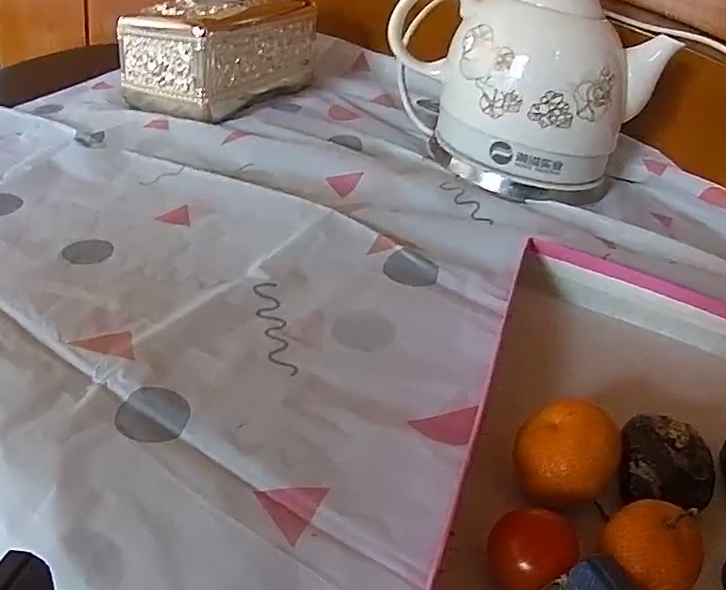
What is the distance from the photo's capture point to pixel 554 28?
40.3 centimetres

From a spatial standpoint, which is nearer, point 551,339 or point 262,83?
point 551,339

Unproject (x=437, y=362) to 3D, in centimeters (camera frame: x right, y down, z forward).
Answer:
(3.5, 3.1, 28.2)

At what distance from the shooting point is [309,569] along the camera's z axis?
183 millimetres

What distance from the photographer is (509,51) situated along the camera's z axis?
0.414 metres

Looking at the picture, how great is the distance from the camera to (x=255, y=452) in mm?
221

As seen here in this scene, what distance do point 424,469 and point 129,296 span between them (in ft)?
0.559

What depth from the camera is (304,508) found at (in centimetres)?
20.3

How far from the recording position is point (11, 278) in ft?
0.964

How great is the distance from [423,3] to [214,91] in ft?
0.825

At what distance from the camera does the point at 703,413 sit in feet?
0.894

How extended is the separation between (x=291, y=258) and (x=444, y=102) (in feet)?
0.722

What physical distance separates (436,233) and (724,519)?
23.1 cm

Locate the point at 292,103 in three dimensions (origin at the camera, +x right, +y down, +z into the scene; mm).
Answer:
(-64, -184, 566)

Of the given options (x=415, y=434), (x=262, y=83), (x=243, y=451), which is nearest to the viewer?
(x=243, y=451)

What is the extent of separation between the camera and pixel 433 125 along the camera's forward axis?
20.80 inches

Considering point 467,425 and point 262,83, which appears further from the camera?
point 262,83

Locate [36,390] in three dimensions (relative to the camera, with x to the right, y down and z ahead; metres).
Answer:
(-0.136, 0.037, 0.229)

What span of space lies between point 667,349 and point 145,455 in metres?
0.273

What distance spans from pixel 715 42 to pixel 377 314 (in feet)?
1.291

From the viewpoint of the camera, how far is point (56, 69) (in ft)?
2.147

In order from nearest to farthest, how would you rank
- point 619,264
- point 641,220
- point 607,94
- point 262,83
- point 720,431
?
point 720,431
point 619,264
point 607,94
point 641,220
point 262,83

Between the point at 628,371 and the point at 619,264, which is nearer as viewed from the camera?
the point at 628,371
